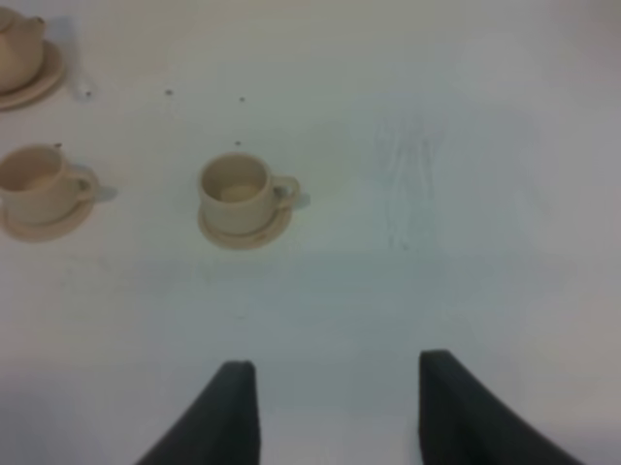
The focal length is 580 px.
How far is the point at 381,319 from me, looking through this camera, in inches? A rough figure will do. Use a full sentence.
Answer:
The point at 381,319 appears at a camera distance of 16 in.
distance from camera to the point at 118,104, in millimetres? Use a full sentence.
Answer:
The point at 118,104 has a depth from the camera of 576 mm.
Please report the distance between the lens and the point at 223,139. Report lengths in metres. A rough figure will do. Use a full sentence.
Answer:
The camera sees the point at 223,139 at a depth of 0.54 m.
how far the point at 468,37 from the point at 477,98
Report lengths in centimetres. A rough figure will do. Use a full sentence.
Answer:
The direct distance between the point at 468,37 and the point at 477,98 works out to 10 cm.
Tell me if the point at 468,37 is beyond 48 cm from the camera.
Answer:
yes
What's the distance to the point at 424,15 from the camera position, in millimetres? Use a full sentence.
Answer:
Relative to the camera, the point at 424,15 sits at a depth of 645 mm.
